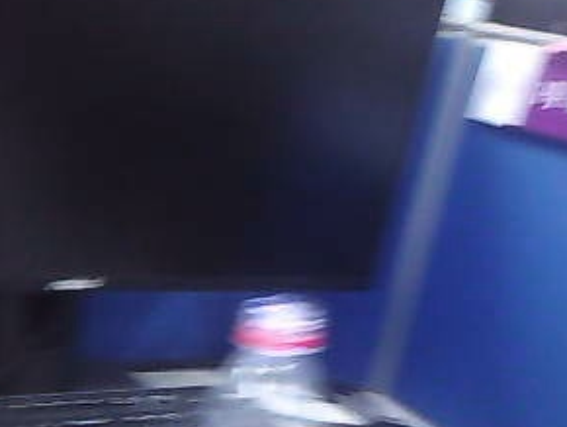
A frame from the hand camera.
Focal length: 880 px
Q: If you measured from the camera, would the spot at (272, 418) or the spot at (339, 59) be closer? Tell me briefly.
A: That would be the spot at (272, 418).
Q: If you measured from the camera, would the spot at (286, 57) or the spot at (149, 330) be closer? Tell me briefly.
A: That would be the spot at (286, 57).
Q: If you measured from the camera, would the spot at (155, 108) or the spot at (325, 232) be closer? Tell me briefly.
A: That would be the spot at (155, 108).
Q: Please tell me the depth of the spot at (182, 147) as seen from the camera. Tell me briefly.
A: 65.3 centimeters.
Q: What is the distance between the spot at (149, 330) and the spot at (325, 232), measured point to point? Tell me briefly.
A: 22.2 centimeters
Q: Compute the norm of the vector from the spot at (272, 418) to the spot at (182, 147). Tell me briefly.
A: Estimated: 28.8 centimeters.
